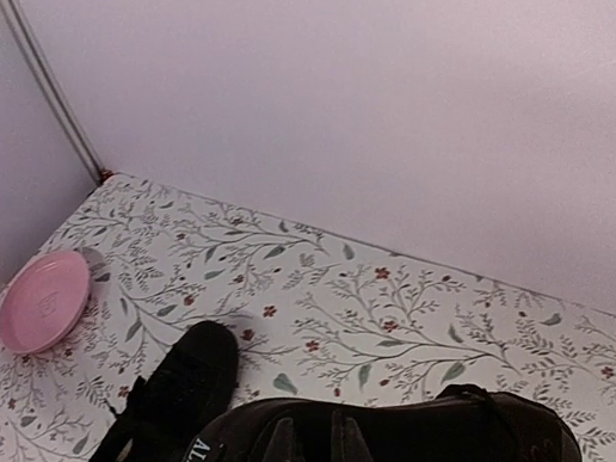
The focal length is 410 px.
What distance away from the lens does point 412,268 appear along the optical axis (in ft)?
1.621

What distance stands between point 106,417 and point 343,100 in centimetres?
45.5

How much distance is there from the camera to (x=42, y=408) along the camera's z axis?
436 millimetres

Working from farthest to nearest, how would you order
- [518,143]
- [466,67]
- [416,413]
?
[518,143], [466,67], [416,413]

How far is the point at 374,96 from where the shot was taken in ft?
1.209

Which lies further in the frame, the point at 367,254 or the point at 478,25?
the point at 367,254

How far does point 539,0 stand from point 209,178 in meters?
0.517

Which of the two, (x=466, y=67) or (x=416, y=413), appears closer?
(x=416, y=413)

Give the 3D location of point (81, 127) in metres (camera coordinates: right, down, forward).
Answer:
(-0.467, -0.213, 0.733)

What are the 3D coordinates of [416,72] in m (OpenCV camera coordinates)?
(0.094, -0.138, 0.327)

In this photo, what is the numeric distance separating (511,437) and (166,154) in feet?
2.101

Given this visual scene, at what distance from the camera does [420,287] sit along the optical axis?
0.473m

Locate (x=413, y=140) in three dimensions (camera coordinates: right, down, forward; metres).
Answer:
(0.103, -0.089, 0.383)

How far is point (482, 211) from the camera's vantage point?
39.9 cm

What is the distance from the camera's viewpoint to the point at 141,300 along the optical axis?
0.539 meters

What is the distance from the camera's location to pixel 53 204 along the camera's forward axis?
2.443 ft

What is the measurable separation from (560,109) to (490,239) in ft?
0.591

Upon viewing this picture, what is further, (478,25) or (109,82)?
(109,82)

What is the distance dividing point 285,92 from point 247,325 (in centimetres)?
27.4

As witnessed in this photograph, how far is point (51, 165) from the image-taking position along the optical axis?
0.718m

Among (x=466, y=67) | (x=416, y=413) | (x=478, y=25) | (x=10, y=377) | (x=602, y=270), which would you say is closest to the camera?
(x=416, y=413)

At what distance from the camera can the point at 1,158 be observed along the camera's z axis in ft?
2.014

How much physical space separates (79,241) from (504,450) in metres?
0.732
